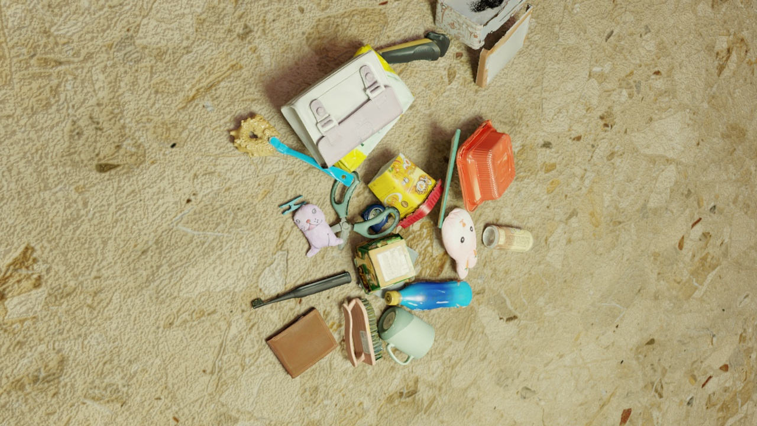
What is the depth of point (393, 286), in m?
1.181
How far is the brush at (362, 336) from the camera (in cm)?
116.6
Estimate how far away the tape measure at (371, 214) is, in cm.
118.3
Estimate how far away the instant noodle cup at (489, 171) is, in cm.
122.4
